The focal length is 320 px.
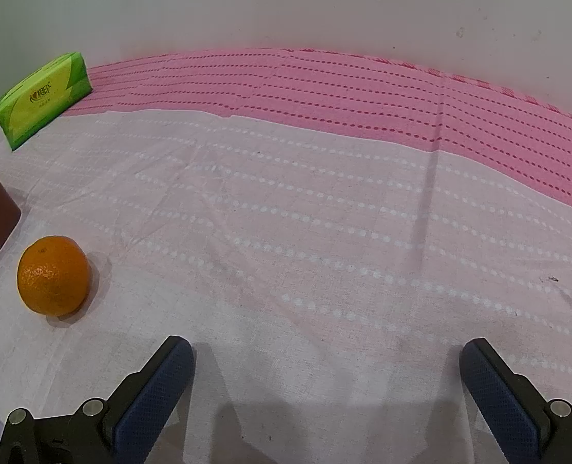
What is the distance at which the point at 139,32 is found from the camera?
34.7 cm

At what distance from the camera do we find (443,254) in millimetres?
128

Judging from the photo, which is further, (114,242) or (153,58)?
(153,58)

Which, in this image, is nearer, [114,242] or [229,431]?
[229,431]

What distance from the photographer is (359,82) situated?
0.789 ft

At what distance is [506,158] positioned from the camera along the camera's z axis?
0.554 ft

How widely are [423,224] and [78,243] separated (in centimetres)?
19.0

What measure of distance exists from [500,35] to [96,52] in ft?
1.836

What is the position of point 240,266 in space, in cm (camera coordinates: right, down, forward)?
(-2.0, 1.5, 13.6)

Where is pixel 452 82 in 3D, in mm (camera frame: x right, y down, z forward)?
(148, -141, 238)

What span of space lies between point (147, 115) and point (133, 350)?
0.673 ft

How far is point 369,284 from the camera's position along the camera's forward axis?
12.3 cm

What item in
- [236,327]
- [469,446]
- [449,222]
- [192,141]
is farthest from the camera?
[192,141]

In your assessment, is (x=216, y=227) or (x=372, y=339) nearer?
(x=372, y=339)

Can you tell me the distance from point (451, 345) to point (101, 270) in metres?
0.165

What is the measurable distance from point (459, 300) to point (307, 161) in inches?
4.39

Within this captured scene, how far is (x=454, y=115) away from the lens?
202 mm

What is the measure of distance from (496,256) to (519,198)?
0.053m

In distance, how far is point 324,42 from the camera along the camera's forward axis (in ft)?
0.939

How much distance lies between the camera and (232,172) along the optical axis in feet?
0.587

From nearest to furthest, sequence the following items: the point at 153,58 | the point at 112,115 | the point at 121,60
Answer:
1. the point at 112,115
2. the point at 153,58
3. the point at 121,60

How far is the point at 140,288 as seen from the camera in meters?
0.135

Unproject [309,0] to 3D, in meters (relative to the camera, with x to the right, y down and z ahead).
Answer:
(0.015, -0.235, 0.257)
